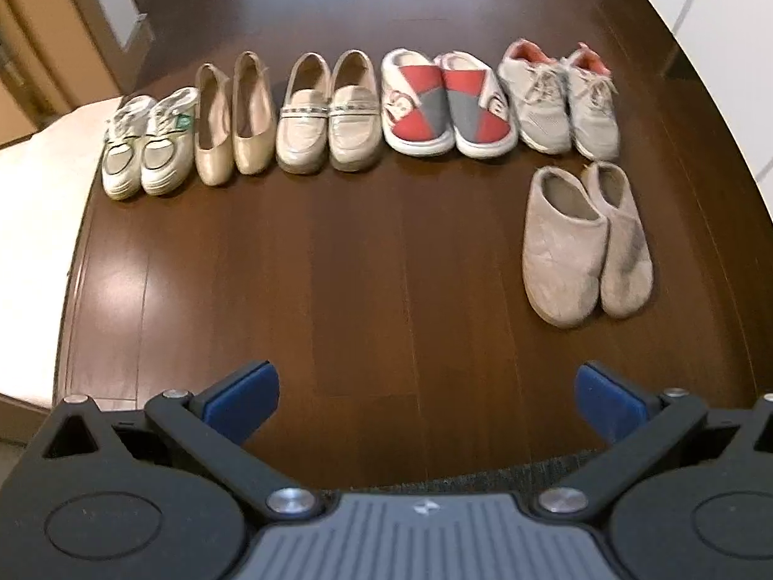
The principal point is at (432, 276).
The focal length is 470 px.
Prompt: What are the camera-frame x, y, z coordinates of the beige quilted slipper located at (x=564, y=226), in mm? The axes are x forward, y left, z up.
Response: (678, -199, 42)

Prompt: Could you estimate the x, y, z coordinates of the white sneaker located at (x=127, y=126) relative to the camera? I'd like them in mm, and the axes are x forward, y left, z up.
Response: (720, 574, 243)

